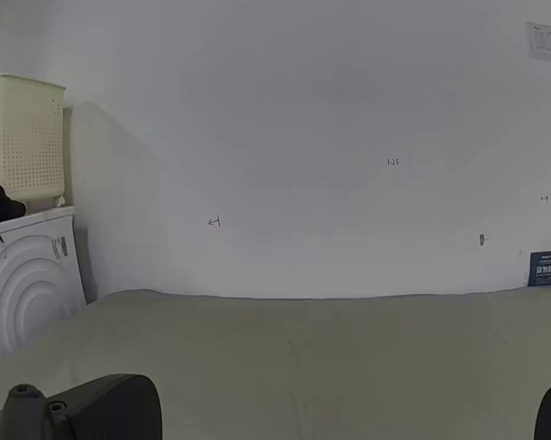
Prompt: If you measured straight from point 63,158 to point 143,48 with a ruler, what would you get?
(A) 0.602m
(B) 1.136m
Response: (A)

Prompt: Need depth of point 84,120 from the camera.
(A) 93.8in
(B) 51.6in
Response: (B)

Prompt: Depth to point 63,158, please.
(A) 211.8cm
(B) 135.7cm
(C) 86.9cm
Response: (B)

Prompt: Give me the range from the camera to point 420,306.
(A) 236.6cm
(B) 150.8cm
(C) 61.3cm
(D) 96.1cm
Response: (D)

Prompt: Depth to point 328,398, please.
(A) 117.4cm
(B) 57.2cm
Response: (B)

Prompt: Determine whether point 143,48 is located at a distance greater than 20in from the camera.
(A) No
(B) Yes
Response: (B)

